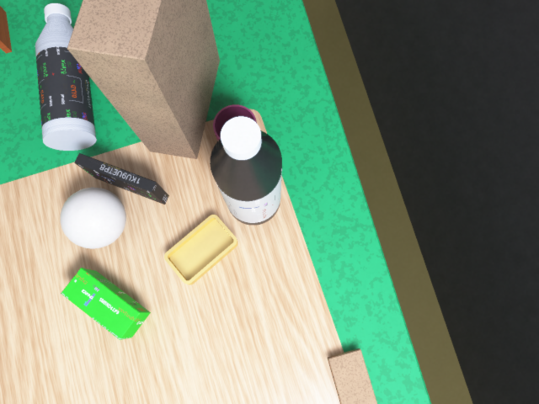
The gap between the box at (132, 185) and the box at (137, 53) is 4.2 cm.
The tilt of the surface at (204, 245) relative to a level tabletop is 0°.
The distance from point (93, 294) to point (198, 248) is 11.8 cm.
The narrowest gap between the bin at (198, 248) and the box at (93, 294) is 4.9 cm.
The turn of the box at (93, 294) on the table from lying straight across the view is 35°.
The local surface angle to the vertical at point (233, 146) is 89°.
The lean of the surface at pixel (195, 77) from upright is 0°.
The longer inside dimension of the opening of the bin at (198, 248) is 6.8 cm.
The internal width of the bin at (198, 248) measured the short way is 3.7 cm.
